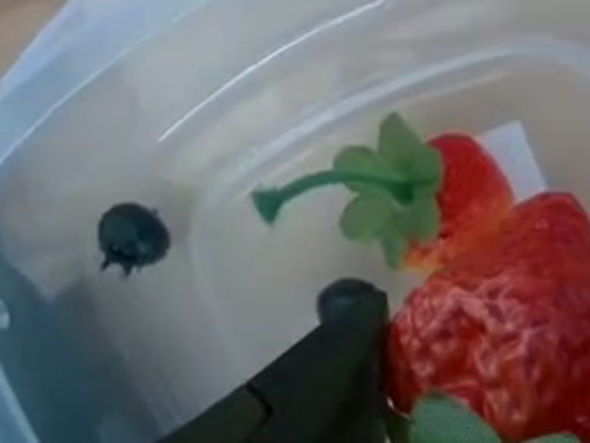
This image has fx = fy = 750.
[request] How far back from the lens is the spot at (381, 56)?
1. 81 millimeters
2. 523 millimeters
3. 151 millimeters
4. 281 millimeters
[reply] 3.
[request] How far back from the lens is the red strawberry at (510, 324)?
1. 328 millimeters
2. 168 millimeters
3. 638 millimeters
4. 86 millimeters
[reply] 4.
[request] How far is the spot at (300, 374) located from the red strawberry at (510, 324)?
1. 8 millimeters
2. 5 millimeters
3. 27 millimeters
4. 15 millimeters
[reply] 3.
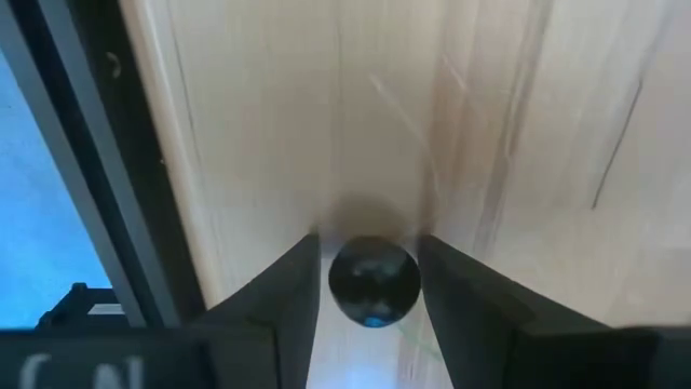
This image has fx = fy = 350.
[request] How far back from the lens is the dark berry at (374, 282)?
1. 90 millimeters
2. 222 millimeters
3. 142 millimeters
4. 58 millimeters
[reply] 1.
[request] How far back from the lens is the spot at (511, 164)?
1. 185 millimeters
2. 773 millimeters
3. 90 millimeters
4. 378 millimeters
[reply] 3.
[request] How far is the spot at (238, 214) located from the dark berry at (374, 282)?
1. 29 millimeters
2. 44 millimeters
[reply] 2.
